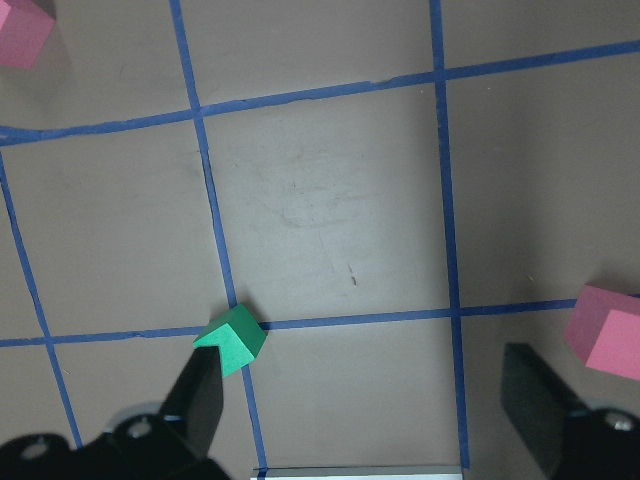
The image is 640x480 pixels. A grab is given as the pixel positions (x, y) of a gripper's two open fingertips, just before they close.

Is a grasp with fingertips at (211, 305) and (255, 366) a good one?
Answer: Yes

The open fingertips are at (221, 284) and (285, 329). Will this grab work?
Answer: No

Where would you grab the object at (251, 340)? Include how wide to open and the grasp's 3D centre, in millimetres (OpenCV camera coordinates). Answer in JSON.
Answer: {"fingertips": [[201, 315], [265, 357]], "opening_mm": 83, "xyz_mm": [-101, 105, 504]}

